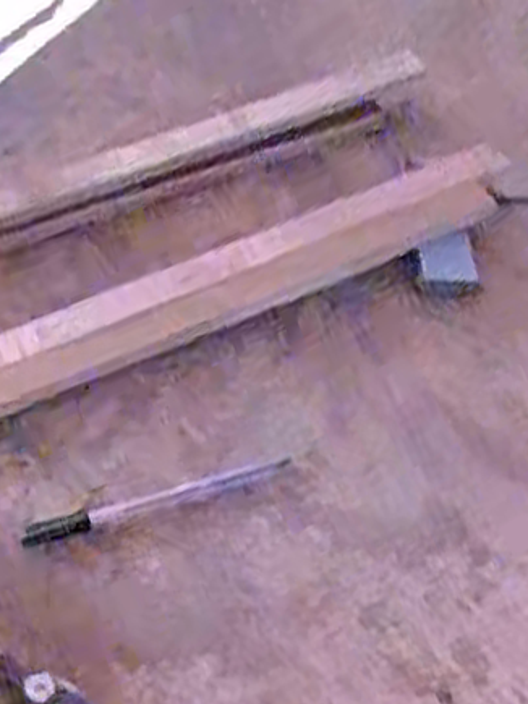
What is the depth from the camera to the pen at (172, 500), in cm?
65.3
